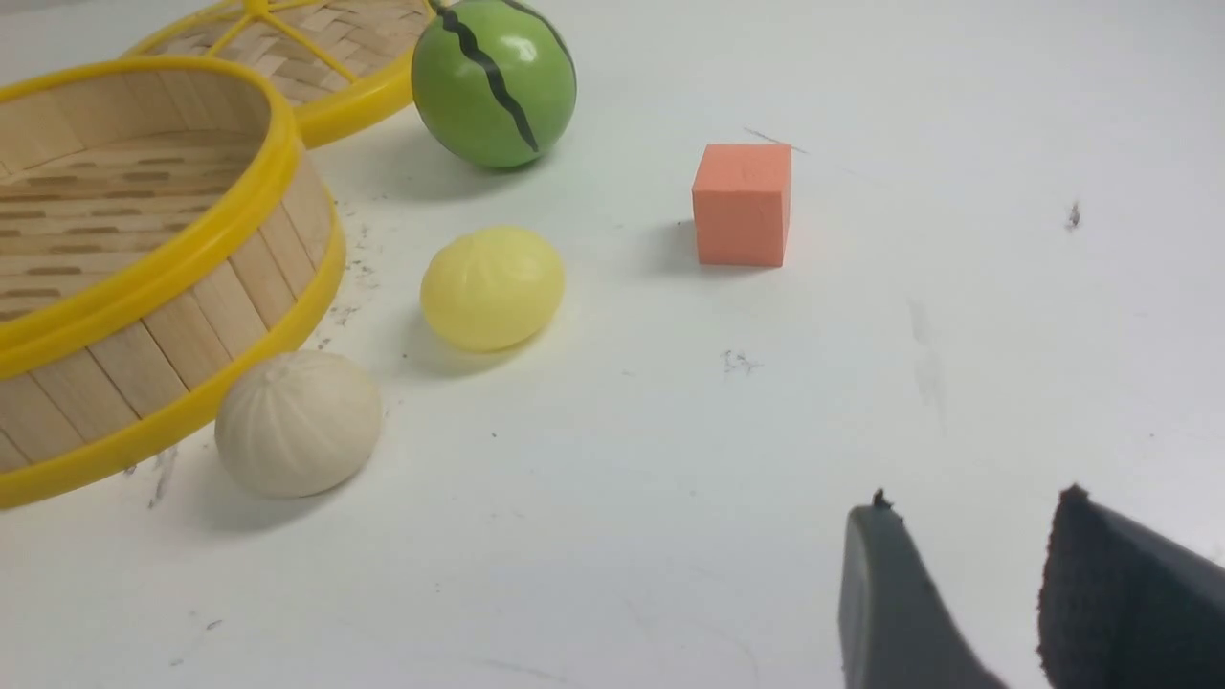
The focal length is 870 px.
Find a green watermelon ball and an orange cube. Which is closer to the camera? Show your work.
Green watermelon ball: pixel (495, 87), depth ~ 36.8 cm
Orange cube: pixel (742, 185), depth ~ 31.7 cm
Depths: 31.7 < 36.8
Closer to the camera: orange cube
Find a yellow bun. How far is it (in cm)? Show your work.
Pixel: (495, 276)
Edges: (423, 312), (562, 266)
Size in the image = sqrt((562 - 423)**2 + (312 - 266)**2) = 146 px
Real size ~ 5.3 cm
Depth = focal length * real size / size in the image = 870 * 5.3 / 146 = 31.6 cm
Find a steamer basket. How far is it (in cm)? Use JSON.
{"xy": [108, 314], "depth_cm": 28.0}
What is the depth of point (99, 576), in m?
0.280
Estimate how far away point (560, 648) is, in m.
0.235
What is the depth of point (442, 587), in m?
0.256
